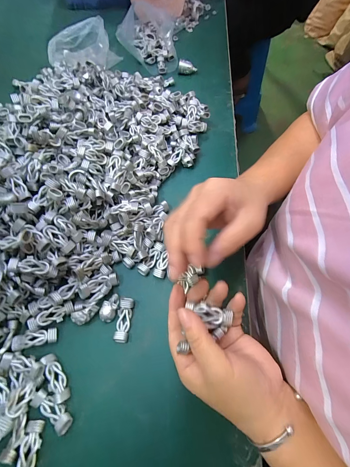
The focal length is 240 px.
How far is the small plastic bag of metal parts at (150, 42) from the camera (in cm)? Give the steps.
Edge pixels: (149, 3), (149, 72)
Actual size ≈ 13.3 cm
Size in the image = 72 - 3 = 69 px
Distance from the camera = focal length · actual size / size in the image = 240 · 13.3 / 69 = 46.3 cm
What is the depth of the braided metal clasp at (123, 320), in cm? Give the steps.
Edge pixels: (128, 297), (119, 343)
Actual size ≈ 5.3 cm
Size in the image = √((128 - 119)² + (343 - 297)²) = 47 px
Distance from the camera = focal length · actual size / size in the image = 240 · 5.3 / 47 = 27.1 cm
